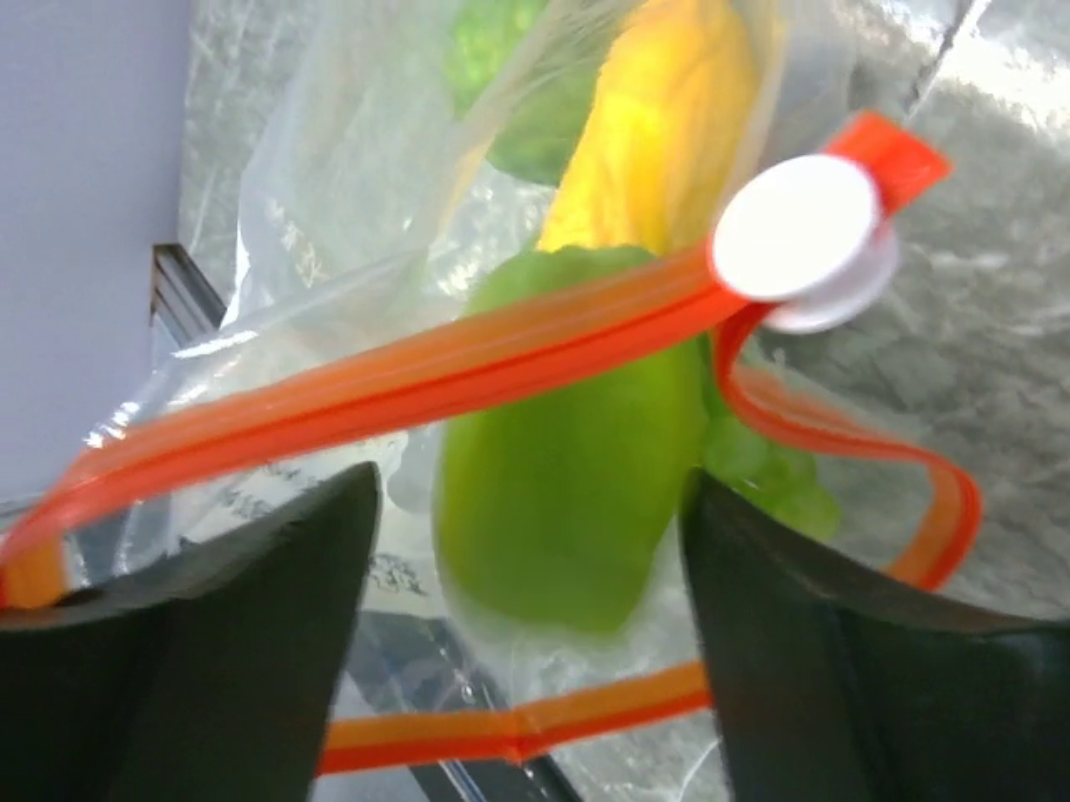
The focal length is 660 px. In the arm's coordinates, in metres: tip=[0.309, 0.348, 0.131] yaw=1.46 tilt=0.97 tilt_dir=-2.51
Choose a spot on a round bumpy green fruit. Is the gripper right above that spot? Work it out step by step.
Round bumpy green fruit: pixel (559, 488)
Going straight down, the gripper lands at: (524, 478)
Offset right in the picture ≈ 0.019 m
Offset up in the picture ≈ 0.004 m
Picture right, in the arm's axes = (cos(yaw), sin(yaw)) = (cos(1.46), sin(1.46)) = (0.111, 0.994)
Picture up, in the arm's axes = (-sin(yaw), cos(yaw)) = (-0.994, 0.111)
Move = offset right * picture right + offset up * picture up = 0.019 * (0.111, 0.994) + 0.004 * (-0.994, 0.111) = (-0.002, 0.019) m
New position = tip + move = (0.309, 0.348) + (-0.002, 0.019) = (0.307, 0.367) m
Distance to move = sqrt((-0.002)^2 + 0.019^2) = 0.019 m
Lined up (within 0.02 m)? 0.019 < 0.02, so yes
